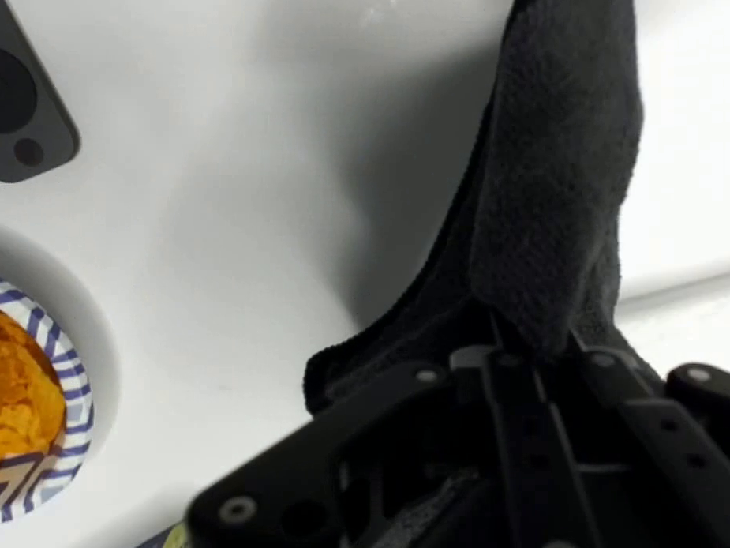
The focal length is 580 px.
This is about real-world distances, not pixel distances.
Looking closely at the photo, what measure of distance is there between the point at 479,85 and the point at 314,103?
0.084 m

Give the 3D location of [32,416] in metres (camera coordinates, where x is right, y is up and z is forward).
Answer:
(-0.175, -0.076, 0.324)

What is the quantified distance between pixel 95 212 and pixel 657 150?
0.297 meters

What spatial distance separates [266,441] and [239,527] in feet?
0.902

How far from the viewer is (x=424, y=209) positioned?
12.16 inches

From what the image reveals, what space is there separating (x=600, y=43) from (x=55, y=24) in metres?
0.252

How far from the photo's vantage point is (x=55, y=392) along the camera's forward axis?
0.993ft

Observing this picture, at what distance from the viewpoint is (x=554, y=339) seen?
134mm

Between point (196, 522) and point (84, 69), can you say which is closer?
point (196, 522)

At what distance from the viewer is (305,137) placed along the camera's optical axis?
0.297 metres

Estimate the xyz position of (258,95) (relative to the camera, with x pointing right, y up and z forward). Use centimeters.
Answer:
(-5.2, 8.8, 29.0)

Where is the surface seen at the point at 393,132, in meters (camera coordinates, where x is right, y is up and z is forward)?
(0.015, 0.073, 0.297)

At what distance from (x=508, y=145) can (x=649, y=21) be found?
206 mm

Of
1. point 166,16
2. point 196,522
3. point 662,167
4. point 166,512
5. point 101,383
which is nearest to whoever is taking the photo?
point 196,522

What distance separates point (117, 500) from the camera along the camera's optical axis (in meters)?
0.357

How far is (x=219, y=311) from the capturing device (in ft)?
1.060

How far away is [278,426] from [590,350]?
249 mm

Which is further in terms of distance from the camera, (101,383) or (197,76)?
(101,383)

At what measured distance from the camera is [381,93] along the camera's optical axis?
29.1 cm

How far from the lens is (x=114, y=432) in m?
0.344

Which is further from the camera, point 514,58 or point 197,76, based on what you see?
point 197,76

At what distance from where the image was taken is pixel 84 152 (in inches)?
11.71

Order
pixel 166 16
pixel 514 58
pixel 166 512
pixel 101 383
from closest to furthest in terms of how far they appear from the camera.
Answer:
pixel 514 58 → pixel 166 16 → pixel 101 383 → pixel 166 512
